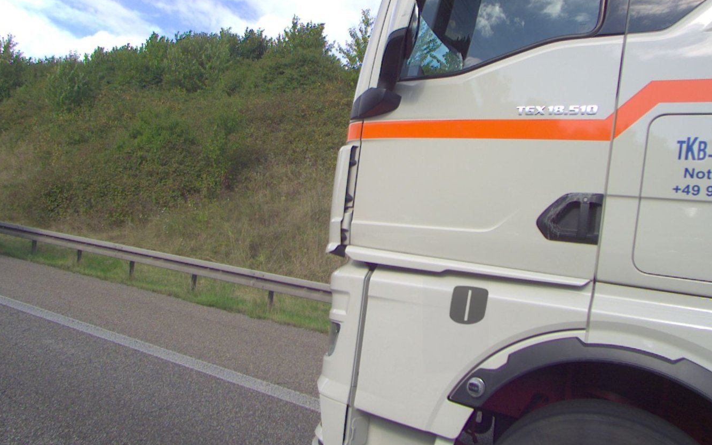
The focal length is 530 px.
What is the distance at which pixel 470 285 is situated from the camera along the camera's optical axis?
2.29 m

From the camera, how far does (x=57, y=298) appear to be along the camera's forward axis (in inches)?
317

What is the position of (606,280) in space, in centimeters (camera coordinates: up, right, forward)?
(-21, 95, 205)

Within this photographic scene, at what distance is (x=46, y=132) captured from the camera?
31.6 m

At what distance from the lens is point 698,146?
1.95 meters

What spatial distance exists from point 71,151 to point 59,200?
858 cm

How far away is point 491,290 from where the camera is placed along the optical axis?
2.26 meters

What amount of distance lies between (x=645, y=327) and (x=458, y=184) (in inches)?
35.2

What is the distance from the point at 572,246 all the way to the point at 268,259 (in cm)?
1259

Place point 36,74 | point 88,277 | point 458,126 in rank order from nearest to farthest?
1. point 458,126
2. point 88,277
3. point 36,74

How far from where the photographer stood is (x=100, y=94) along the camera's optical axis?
34.7 meters

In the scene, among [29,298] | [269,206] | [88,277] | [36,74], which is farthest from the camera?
[36,74]

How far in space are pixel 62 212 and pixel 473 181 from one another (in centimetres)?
2000

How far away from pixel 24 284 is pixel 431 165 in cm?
908

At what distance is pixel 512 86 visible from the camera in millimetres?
2282

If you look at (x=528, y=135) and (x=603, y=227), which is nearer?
(x=603, y=227)

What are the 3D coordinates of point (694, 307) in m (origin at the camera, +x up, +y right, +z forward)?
(-0.29, 1.20, 1.92)

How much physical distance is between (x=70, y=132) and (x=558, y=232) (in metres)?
30.5

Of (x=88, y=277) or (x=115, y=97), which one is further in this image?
(x=115, y=97)

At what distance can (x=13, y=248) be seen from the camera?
46.7 ft

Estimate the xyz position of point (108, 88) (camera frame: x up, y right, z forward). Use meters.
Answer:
(8.17, -15.67, 32.80)

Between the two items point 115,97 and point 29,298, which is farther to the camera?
point 115,97

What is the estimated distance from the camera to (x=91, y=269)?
12872mm
